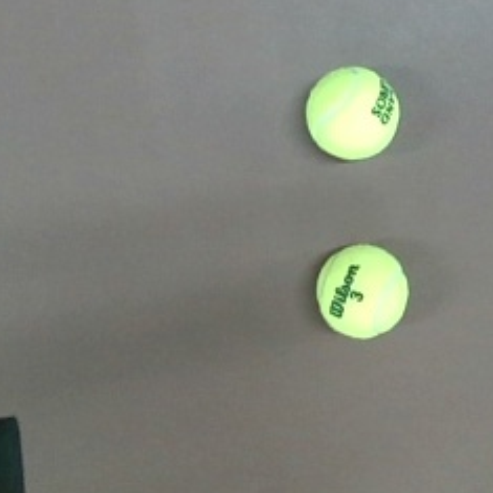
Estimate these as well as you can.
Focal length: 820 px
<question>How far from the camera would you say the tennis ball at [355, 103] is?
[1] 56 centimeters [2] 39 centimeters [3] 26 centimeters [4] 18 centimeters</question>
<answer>[1]</answer>
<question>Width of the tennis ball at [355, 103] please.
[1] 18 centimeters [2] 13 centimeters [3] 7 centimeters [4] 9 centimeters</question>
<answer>[3]</answer>
